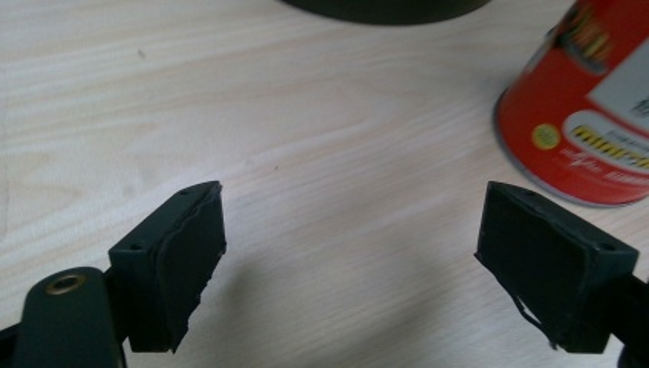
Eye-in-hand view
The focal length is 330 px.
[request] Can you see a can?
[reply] yes
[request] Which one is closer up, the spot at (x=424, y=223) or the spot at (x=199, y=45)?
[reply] the spot at (x=424, y=223)
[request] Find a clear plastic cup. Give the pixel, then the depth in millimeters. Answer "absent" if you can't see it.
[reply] absent
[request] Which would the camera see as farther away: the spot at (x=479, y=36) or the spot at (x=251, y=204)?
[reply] the spot at (x=479, y=36)
